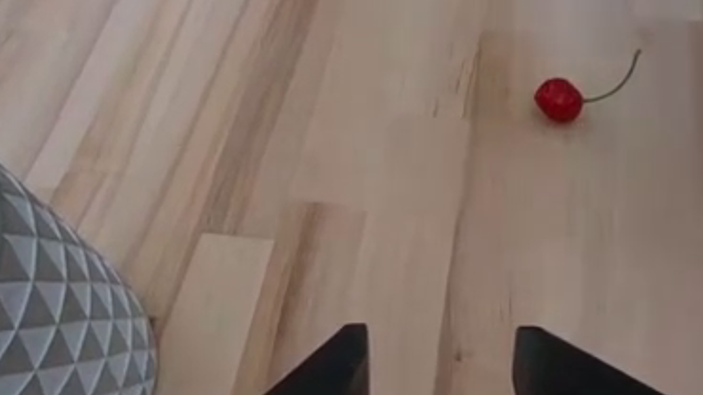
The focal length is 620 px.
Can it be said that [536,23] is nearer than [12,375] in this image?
No

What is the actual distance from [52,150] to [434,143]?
23.0 cm

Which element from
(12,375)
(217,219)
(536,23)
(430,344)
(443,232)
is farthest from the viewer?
(536,23)

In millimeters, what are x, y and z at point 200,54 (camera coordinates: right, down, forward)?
(-97, -92, 415)

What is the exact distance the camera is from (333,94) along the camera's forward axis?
381 mm

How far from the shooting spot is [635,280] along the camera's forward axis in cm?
28.8

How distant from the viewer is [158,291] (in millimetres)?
320

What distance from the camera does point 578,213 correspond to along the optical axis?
31.3 centimetres

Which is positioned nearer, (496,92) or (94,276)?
(94,276)

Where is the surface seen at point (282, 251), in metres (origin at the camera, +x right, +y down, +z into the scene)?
(-0.036, 0.029, 0.324)

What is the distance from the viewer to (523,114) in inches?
13.90

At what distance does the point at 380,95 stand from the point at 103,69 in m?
0.186

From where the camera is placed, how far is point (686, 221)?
0.302m

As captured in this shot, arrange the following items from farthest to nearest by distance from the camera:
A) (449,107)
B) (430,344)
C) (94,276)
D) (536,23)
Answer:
(536,23) > (449,107) > (430,344) > (94,276)

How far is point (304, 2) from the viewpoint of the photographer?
0.430m

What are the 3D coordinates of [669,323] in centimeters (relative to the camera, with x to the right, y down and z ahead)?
(14.9, 5.9, 27.4)

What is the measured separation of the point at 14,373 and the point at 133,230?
0.148 metres

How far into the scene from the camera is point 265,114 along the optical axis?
0.378m

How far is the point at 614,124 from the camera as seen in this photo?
13.44 inches

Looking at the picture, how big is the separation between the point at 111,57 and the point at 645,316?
362 millimetres

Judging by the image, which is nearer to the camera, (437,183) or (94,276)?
(94,276)

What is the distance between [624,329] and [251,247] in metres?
0.190

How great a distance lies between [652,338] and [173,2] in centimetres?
37.4
